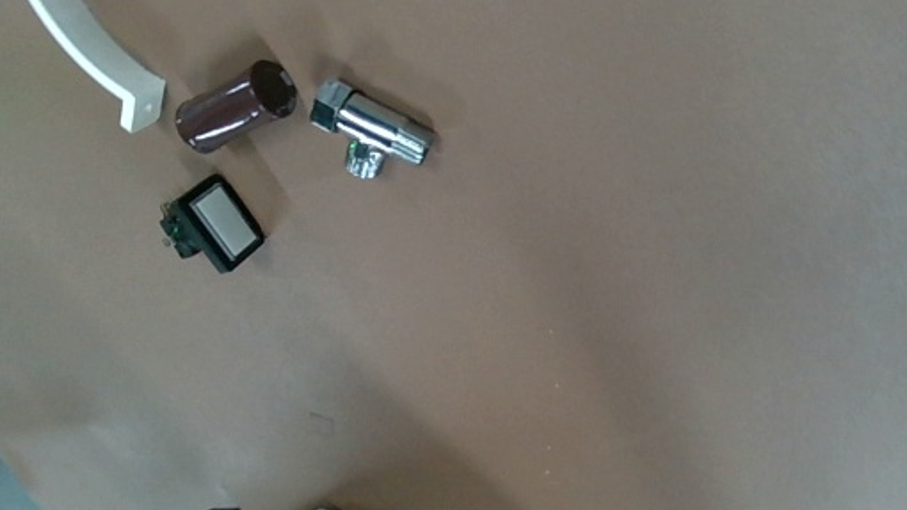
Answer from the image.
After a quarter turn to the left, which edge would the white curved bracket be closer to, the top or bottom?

Bottom

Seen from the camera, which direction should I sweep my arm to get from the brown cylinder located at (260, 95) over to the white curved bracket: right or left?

Left

